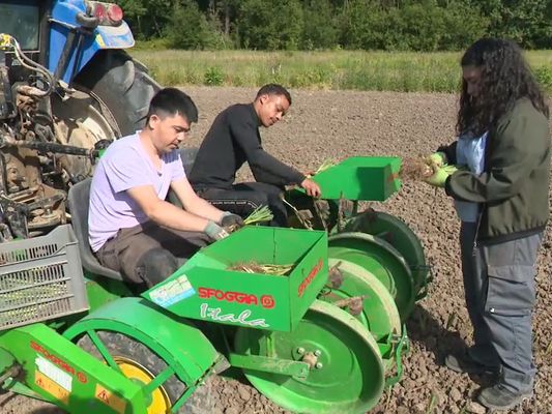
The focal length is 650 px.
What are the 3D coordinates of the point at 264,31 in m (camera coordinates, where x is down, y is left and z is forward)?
(-9.92, 0.64, 36.75)

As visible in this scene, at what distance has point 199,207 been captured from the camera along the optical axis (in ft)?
10.2

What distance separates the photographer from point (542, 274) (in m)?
4.07

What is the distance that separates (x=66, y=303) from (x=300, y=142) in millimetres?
5676

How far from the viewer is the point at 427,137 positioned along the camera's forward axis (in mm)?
8206

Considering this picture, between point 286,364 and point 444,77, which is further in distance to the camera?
point 444,77

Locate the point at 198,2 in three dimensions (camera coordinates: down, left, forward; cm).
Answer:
(-1389, 528, 4417)

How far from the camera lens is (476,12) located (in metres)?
35.1

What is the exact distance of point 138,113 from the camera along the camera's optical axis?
4.25 meters

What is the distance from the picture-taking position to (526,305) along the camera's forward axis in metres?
2.76

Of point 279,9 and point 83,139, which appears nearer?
point 83,139

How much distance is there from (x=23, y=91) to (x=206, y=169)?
1.11 m

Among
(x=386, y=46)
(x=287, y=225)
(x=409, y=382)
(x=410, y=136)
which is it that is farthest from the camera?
(x=386, y=46)

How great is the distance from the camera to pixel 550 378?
3.02 metres

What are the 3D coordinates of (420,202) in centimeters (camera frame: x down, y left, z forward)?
(-4, -122, 546)

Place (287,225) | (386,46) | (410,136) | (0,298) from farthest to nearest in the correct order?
(386,46), (410,136), (287,225), (0,298)

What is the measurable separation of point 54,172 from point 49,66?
71 centimetres

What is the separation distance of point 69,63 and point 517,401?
3.17 metres

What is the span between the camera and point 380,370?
99.5 inches

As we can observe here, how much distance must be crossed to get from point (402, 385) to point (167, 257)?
1258 millimetres

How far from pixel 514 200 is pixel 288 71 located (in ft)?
44.5

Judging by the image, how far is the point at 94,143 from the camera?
4167 millimetres

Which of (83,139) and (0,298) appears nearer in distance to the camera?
(0,298)
